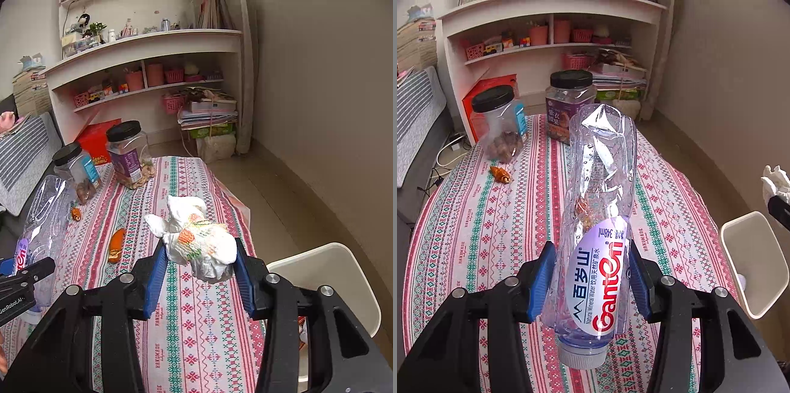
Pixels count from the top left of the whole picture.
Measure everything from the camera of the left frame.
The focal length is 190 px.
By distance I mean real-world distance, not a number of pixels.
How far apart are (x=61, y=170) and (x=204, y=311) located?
1.544 ft

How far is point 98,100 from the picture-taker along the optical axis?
0.935 meters

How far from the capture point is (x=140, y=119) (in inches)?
48.23

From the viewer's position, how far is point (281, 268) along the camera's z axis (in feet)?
0.977

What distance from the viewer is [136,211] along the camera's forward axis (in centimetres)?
43.2

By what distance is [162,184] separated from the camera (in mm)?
498

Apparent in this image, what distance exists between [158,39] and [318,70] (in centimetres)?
69.3

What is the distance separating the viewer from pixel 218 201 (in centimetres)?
43.9

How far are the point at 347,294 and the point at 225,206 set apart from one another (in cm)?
35.8

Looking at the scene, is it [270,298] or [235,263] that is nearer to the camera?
[270,298]

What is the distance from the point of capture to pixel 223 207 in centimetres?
42.2

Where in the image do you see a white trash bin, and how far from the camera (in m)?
[331,278], 0.314 m

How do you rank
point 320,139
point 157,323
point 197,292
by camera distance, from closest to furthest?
point 157,323, point 197,292, point 320,139

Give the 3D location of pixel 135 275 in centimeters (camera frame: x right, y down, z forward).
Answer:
(-2.9, 3.7, 7.9)

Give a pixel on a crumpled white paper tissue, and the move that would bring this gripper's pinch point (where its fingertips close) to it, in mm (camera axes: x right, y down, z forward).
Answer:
(198, 239), offset (-4, -13, -25)

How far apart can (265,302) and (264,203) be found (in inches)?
30.68

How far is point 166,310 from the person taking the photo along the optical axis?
25.5 centimetres

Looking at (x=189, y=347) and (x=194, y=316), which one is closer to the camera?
(x=189, y=347)

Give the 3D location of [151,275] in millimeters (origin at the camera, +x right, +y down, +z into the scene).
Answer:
(-21, 37, 79)
